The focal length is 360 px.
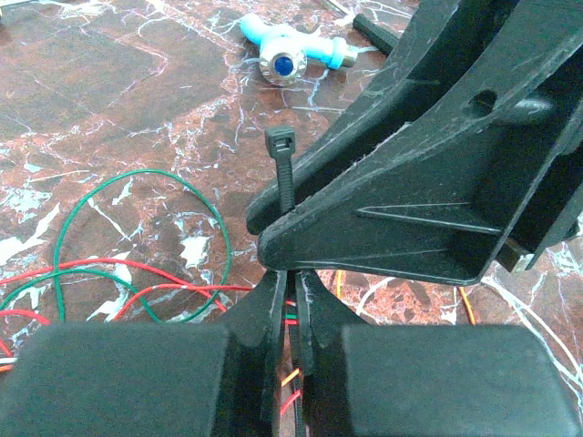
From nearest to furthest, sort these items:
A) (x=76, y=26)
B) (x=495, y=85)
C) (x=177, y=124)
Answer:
(x=495, y=85)
(x=177, y=124)
(x=76, y=26)

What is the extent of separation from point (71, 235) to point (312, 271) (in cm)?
14.1

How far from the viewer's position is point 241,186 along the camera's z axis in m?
0.235

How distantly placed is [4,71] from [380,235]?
0.895ft

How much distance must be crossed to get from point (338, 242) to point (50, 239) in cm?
15.6

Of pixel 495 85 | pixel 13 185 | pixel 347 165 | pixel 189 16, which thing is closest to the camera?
pixel 495 85

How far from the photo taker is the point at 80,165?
0.212 m

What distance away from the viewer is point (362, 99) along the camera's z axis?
0.128 metres

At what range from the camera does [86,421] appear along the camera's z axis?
27mm

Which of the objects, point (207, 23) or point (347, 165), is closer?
point (347, 165)

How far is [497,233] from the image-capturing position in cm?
11.1

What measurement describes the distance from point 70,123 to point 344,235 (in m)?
0.206

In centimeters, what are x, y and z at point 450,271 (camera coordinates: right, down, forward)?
(5.5, 1.8, 12.5)

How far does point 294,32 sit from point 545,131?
25.5cm

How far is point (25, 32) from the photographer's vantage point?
0.262m

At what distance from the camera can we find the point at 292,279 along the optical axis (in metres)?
0.123

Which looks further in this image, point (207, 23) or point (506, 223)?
point (207, 23)

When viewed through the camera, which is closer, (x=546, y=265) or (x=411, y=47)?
(x=411, y=47)

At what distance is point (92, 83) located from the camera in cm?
25.1

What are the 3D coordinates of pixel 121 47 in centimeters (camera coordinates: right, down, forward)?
(-13.6, -13.7, 28.0)

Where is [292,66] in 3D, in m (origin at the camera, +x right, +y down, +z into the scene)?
(0.000, -0.120, 0.277)

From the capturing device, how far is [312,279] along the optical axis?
11.3 cm

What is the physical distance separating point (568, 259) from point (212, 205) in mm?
274
